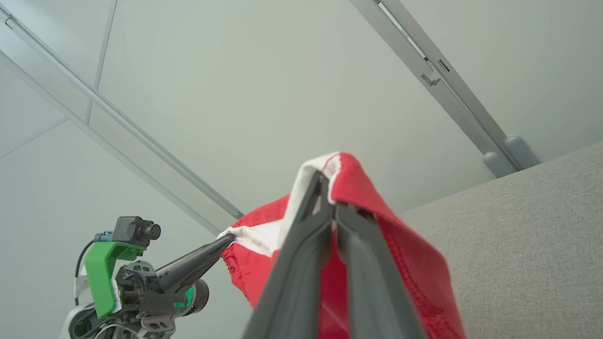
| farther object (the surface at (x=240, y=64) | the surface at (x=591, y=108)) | the surface at (x=240, y=64) |
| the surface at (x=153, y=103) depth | 1.076 m |
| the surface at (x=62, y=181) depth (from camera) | 1.158 m |
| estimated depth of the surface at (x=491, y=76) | 0.599 m |
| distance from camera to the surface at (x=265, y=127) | 0.952 m |
